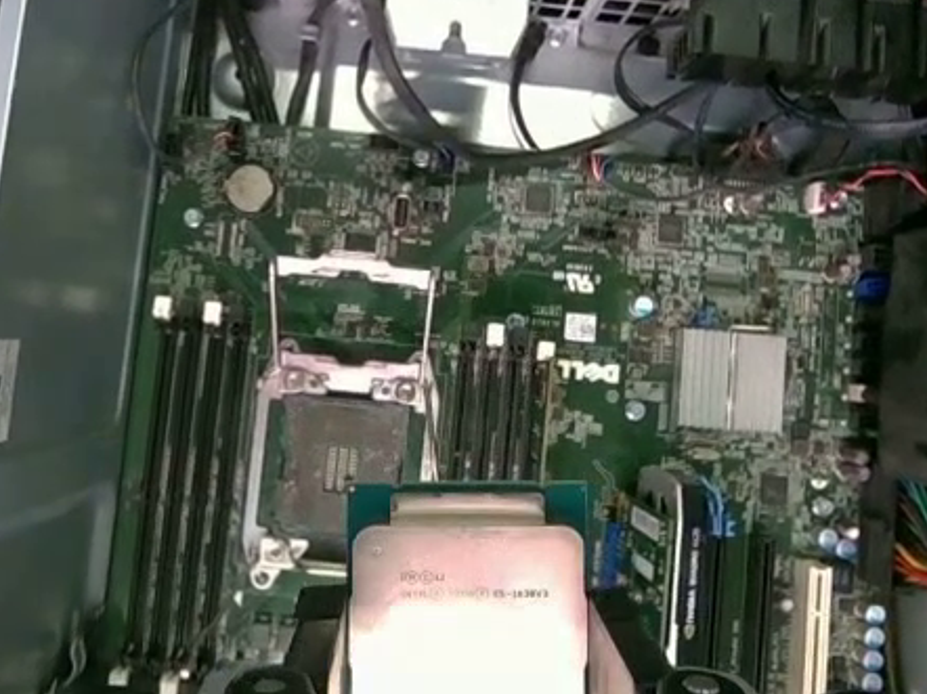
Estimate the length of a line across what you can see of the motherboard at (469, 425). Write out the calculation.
True size ≈ 29.9 cm
Edge pixels: (133, 400), (839, 454)
Size in pixels = √((839 - 133)² + (454 - 400)²) = 708 px
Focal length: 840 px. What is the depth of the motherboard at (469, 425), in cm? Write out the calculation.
Distance from the camera = focal length · true size / size in pixels = 840 · 29.9 / 708 = 35.5 cm
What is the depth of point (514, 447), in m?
0.346
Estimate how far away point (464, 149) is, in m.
0.337
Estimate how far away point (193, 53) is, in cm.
37.4
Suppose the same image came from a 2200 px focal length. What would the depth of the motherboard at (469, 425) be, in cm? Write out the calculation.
Distance from the camera = focal length · true size / size in pixels = 2200 · 29.9 / 708 = 92.9 cm
